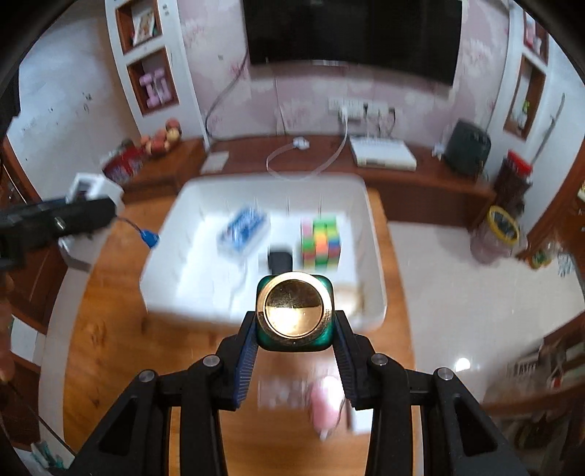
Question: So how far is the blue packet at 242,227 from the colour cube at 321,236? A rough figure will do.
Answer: 5 inches

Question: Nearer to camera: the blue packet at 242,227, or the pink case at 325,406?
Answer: The pink case

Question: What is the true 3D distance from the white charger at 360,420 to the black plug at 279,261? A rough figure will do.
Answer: 9 inches

